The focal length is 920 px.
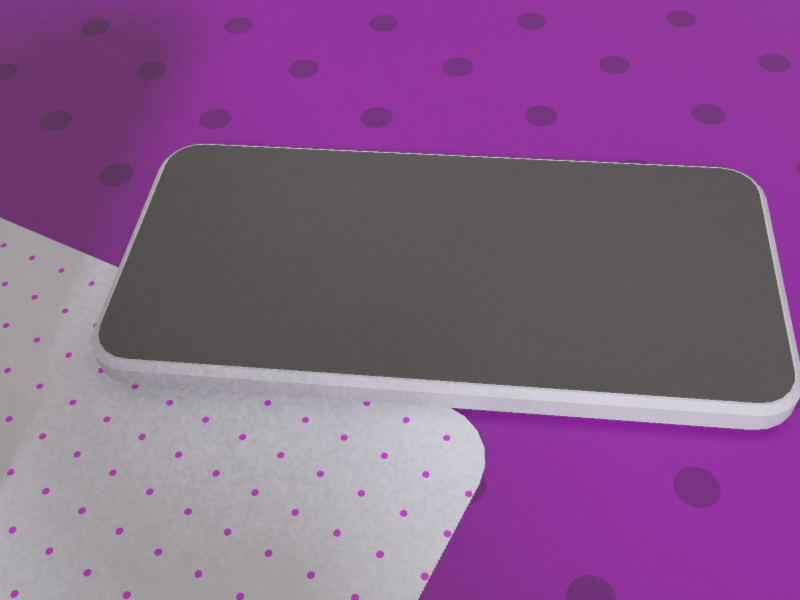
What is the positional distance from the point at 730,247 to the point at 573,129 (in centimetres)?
6.0

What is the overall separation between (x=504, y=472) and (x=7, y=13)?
222mm

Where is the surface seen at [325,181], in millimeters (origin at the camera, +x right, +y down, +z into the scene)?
(-18, -29, 224)

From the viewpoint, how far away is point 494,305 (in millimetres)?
197

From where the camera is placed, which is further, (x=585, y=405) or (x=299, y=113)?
(x=299, y=113)

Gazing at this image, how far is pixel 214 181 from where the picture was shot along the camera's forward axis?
22.5 cm

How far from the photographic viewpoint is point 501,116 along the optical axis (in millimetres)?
250

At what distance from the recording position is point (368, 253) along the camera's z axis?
0.681 ft

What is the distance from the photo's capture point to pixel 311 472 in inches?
7.15

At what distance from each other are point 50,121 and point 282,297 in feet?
0.341

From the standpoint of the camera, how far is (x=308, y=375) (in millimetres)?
187

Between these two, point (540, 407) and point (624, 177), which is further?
point (624, 177)

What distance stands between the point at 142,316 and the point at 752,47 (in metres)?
0.188

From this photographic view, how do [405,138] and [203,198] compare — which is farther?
[405,138]

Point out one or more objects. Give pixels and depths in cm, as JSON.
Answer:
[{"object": "phone", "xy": [457, 285], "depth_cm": 20.1}]

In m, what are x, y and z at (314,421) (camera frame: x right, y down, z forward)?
(-0.018, 0.025, 0.189)

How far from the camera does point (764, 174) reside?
0.761 ft

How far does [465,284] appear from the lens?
0.658ft
